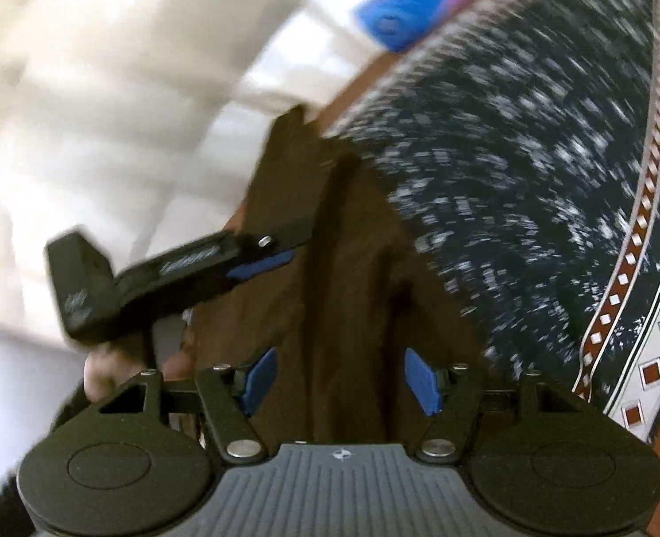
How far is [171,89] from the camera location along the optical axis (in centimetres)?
34.5

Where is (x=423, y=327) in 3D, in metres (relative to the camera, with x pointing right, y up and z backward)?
(0.050, -0.031, -0.170)

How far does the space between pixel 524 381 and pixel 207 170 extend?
18.91 inches

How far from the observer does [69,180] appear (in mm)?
422

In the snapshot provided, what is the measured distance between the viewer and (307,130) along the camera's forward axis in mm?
383

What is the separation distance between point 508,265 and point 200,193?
18.47 inches

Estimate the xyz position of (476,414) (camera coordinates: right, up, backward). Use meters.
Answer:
(0.034, -0.033, -0.065)

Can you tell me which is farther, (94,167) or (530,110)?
(94,167)

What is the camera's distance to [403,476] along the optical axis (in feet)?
0.159

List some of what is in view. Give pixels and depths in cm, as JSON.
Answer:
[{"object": "pack", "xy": [395, 20], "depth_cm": 24.2}]

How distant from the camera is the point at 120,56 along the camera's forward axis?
0.290 meters

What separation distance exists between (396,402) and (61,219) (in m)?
0.668

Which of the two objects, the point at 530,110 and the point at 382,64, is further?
the point at 382,64

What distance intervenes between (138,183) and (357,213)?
15.87 inches

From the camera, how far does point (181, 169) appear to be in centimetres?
44.7

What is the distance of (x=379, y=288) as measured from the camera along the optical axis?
0.202 meters

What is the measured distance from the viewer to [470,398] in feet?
0.239

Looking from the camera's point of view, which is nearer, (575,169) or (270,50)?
(575,169)
